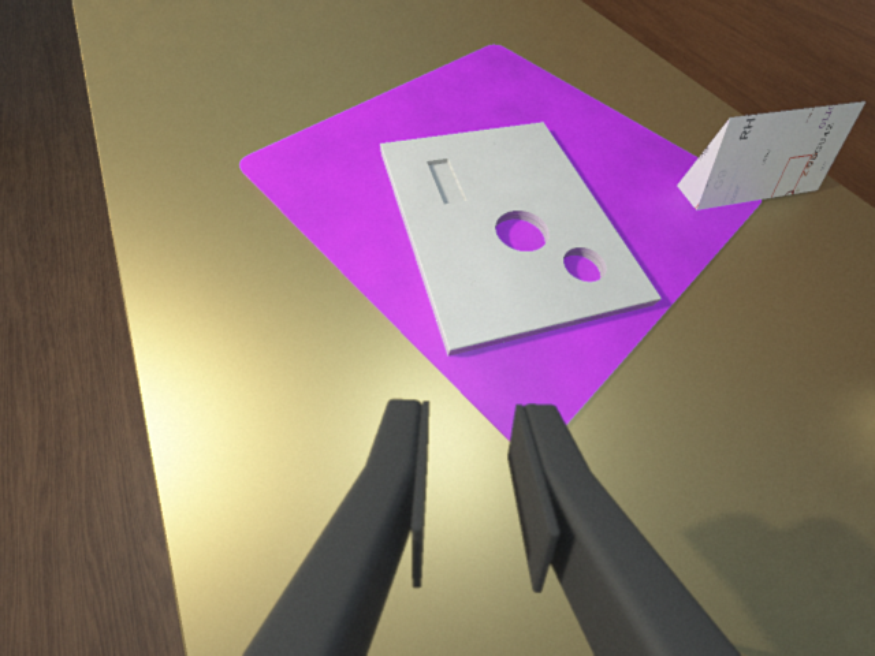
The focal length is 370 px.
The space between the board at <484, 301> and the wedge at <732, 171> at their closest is 9 cm.
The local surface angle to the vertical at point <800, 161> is 26 deg.
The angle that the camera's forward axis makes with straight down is 28 deg.
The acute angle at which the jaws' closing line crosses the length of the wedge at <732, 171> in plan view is 16 deg.
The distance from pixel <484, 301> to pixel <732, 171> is 24 cm.
